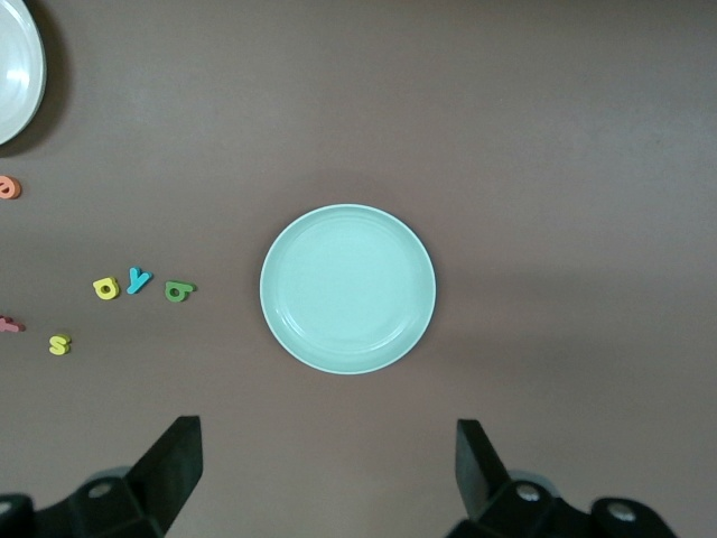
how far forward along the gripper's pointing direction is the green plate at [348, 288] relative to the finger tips Approximately 35.1 cm
